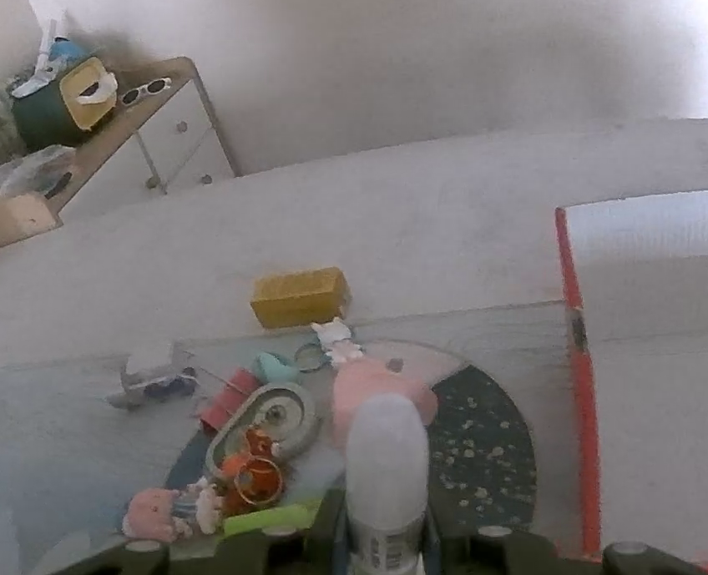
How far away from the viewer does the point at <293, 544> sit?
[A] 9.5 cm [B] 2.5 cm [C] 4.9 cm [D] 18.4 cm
[A] 9.5 cm
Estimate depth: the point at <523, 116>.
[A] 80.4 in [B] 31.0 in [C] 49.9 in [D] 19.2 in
[C] 49.9 in
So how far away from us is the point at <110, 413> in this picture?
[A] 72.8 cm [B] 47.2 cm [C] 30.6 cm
[B] 47.2 cm
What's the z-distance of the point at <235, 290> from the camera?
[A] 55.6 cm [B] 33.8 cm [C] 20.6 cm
[A] 55.6 cm
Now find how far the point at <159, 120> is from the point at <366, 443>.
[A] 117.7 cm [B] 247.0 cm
[A] 117.7 cm
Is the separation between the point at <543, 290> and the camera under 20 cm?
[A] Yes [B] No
[B] No
